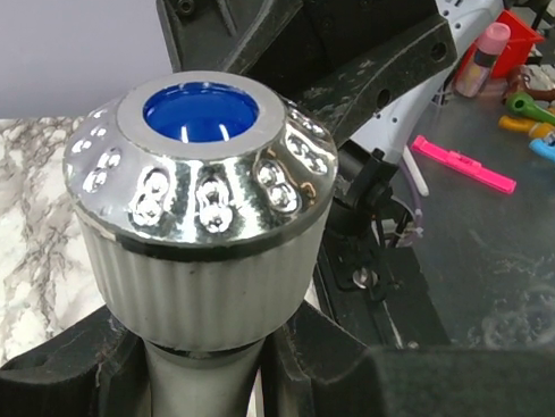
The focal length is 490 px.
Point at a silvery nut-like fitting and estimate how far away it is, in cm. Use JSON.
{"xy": [200, 161], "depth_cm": 5.7}
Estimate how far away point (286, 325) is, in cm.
9.2
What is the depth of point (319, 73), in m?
0.221
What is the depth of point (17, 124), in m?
0.767
